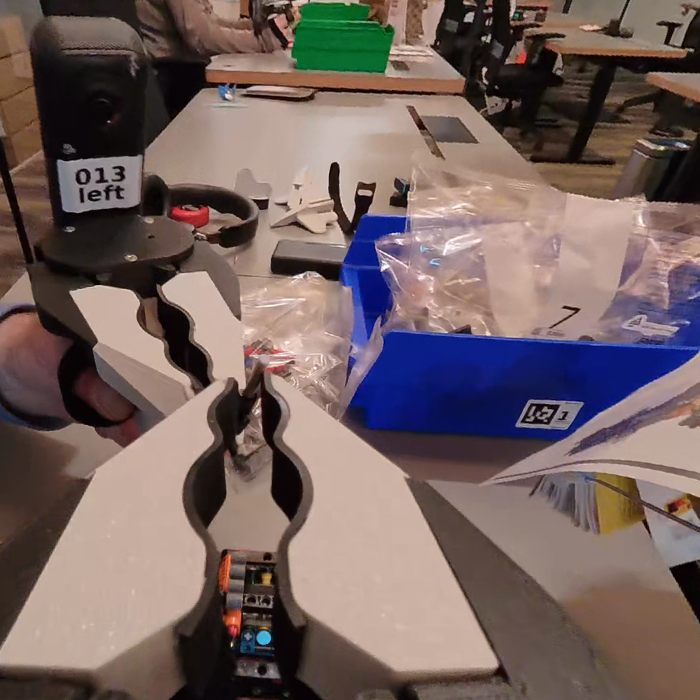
- the point at 644,361 depth estimate: 15.5 inches.
- depth at the point at 568,73: 232.8 inches.
- the point at 318,660 z-depth: 2.6 inches.
- the point at 275,521 vs the point at 591,70 nearer: The point at 275,521.
- the point at 365,64 range from camera: 66.6 inches.
- distance the point at 365,64 to the point at 378,167: 30.9 inches.
- the point at 378,167 distance from lens: 42.1 inches.
